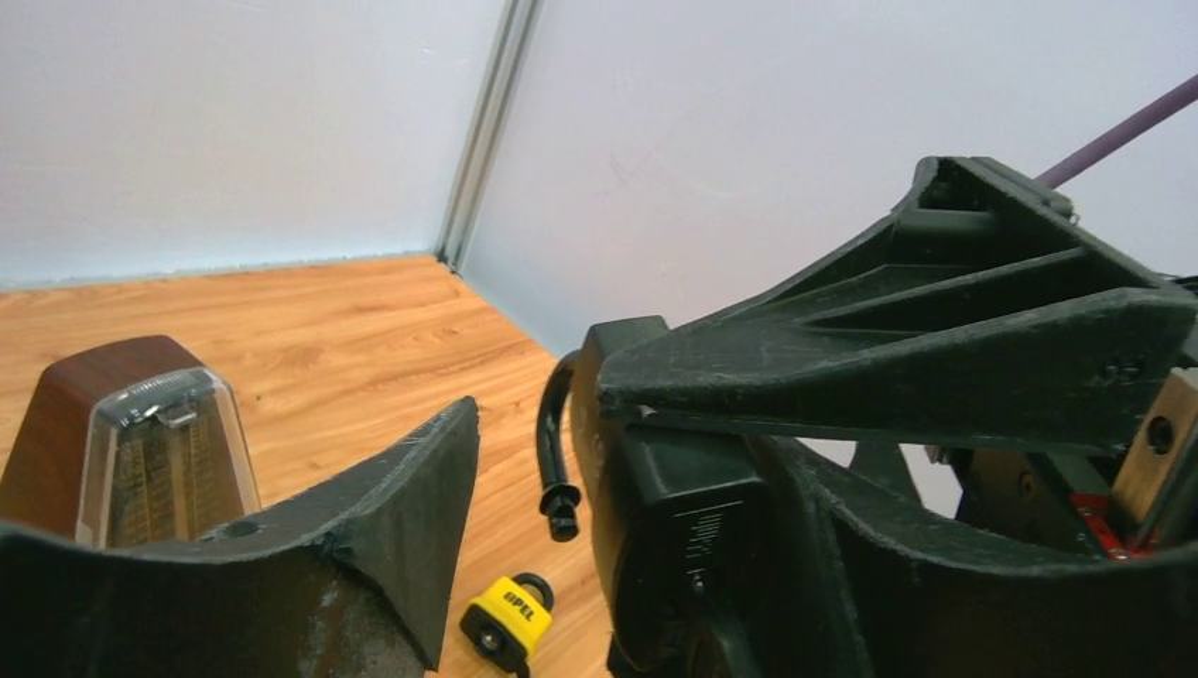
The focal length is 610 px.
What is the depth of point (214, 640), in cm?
5.3
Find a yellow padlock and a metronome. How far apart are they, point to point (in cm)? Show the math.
Yellow padlock: pixel (510, 613), depth ≈ 36.8 cm
Metronome: pixel (140, 439), depth ≈ 18.6 cm
Offset in the image plane ≈ 15.8 cm
Depth offset = 36.8 − 18.6 = 18.2 cm
Distance = √(offset in the image plane² + depth offset²) = √(15.8² + 18.2²) = 24.1 cm
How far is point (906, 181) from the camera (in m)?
0.52
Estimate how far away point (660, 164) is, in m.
0.65
